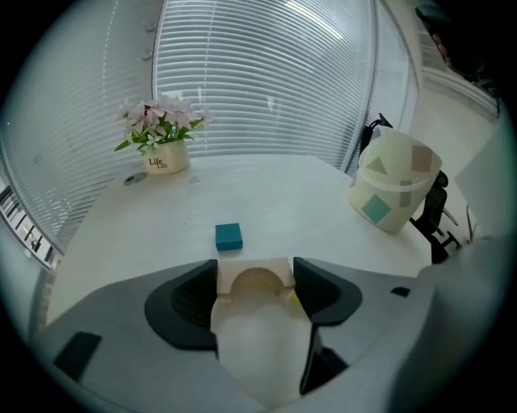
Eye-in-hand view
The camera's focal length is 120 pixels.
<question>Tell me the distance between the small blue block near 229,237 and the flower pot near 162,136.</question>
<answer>26.1 cm</answer>
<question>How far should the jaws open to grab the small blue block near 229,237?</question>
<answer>3.0 cm</answer>
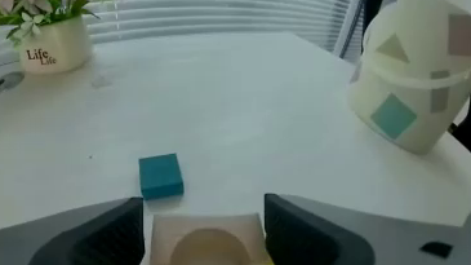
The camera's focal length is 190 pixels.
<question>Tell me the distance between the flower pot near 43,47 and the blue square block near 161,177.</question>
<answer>27.5 cm</answer>
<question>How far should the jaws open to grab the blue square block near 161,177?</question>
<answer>3.0 cm</answer>
